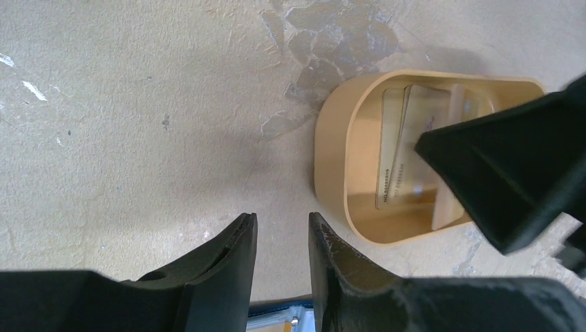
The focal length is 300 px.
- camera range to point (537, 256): 35.5 cm
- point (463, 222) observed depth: 21.0 cm
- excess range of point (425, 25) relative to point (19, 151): 8.1 cm
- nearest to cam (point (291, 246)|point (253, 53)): point (253, 53)
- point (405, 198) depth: 22.6 cm
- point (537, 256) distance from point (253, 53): 40.6 cm
